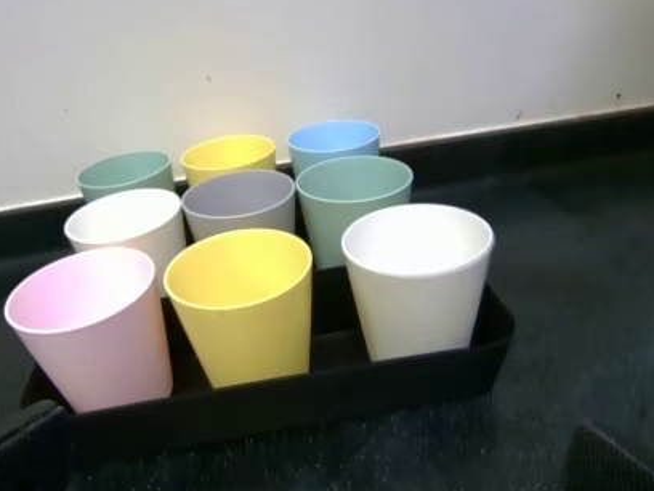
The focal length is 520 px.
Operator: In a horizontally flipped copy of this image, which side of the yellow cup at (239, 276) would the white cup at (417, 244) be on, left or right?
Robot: left
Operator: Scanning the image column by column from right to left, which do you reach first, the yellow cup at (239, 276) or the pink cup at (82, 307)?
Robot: the yellow cup
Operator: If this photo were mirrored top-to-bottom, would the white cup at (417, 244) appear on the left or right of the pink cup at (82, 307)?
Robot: right
